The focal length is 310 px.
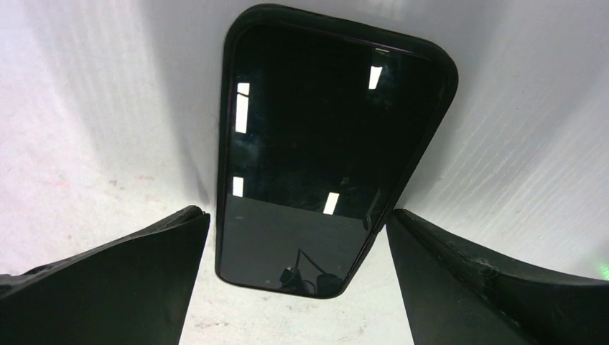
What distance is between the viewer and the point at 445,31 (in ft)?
0.328

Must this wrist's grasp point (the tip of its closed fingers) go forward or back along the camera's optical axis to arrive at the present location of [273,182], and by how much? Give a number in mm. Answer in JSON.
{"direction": "back", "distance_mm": 18}

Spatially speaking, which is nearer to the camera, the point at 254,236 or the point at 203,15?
the point at 203,15

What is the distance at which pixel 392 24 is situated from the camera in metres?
0.100

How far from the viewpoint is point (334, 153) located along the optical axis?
12.1cm

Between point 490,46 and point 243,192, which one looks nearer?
point 490,46

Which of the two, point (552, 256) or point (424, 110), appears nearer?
point (424, 110)

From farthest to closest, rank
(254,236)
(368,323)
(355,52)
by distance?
1. (368,323)
2. (254,236)
3. (355,52)

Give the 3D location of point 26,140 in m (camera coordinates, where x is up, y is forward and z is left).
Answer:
(0.014, 0.139, 0.125)

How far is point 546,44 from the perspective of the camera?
100 mm

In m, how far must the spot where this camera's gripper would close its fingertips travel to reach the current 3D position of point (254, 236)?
0.024

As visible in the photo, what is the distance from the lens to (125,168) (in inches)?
5.76

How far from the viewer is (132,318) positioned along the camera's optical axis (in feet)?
0.269

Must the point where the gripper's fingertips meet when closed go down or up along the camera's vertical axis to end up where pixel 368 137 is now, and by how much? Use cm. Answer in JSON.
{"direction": "up", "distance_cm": 3.1}

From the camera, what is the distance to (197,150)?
5.40 inches

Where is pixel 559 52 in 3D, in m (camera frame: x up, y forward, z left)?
(0.040, 0.102, -0.085)

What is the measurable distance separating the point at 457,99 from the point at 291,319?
193 millimetres

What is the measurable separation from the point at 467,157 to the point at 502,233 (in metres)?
0.058

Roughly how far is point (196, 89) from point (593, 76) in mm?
141

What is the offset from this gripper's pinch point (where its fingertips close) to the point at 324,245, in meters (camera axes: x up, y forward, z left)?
(-0.019, 0.007, -0.014)

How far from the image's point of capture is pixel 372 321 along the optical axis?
22.8 centimetres

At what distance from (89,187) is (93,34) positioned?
8.2 cm

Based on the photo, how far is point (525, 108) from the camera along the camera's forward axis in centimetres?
11.5

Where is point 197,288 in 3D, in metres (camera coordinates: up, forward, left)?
(-0.080, 0.213, 0.072)

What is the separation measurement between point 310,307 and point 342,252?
8.3 centimetres

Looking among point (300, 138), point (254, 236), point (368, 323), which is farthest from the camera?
point (368, 323)

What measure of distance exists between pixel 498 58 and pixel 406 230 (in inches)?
2.69
